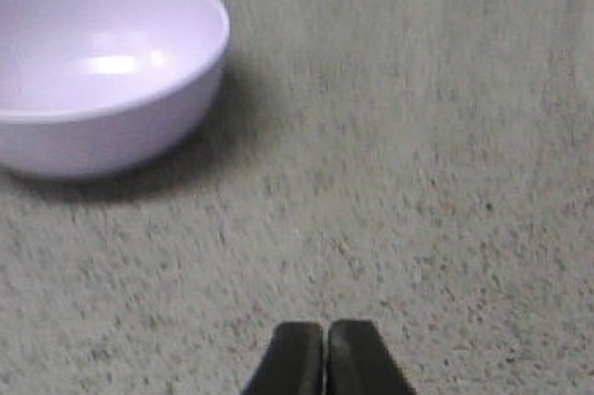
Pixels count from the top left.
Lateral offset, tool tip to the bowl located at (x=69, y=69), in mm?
Left by 120 mm
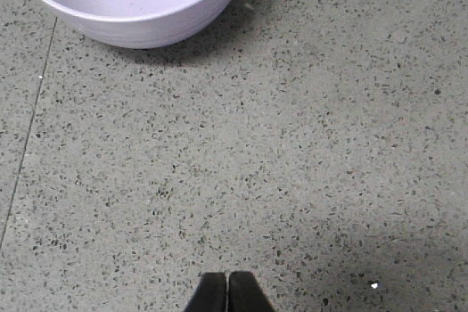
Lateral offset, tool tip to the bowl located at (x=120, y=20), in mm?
Left by 51 mm
